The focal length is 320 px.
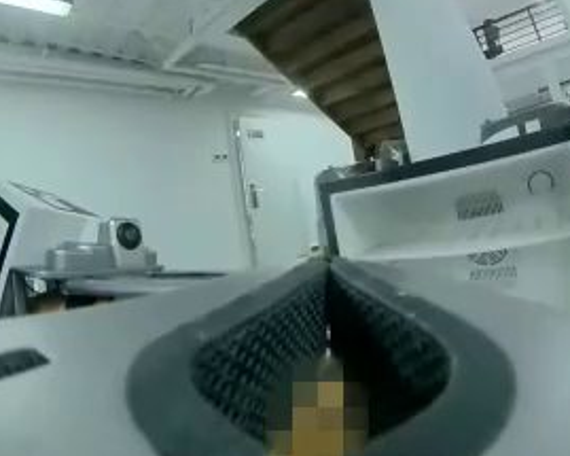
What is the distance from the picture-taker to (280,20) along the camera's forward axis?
7.591ft

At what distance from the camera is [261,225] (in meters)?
4.203

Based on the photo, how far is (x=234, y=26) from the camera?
2362 mm

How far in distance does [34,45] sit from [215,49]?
182.7cm

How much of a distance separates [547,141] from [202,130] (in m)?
3.829

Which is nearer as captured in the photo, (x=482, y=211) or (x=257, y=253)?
(x=482, y=211)

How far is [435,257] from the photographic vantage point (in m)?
0.639

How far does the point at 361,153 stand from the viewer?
365.1cm

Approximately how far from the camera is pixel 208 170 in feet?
12.451

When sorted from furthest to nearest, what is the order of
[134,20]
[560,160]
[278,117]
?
[278,117]
[134,20]
[560,160]

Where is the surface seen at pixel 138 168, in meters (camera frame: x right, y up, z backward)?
(-1.558, 0.550, -3.289)

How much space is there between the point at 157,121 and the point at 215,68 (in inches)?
35.60

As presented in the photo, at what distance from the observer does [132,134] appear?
322.3 centimetres

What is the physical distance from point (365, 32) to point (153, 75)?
2186 mm

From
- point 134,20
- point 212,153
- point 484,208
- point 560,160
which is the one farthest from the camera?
point 212,153

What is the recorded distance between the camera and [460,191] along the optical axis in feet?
1.921

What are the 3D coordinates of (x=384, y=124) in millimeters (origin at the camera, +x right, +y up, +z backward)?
(1044, 1047, -3108)

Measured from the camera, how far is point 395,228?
0.670m

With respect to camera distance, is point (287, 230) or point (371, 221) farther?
point (287, 230)

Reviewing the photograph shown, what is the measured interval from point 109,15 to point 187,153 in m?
1.738

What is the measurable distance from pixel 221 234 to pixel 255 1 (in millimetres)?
2623

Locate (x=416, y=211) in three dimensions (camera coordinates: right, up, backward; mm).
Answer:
(279, 25, -662)

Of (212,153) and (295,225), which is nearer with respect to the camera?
(212,153)
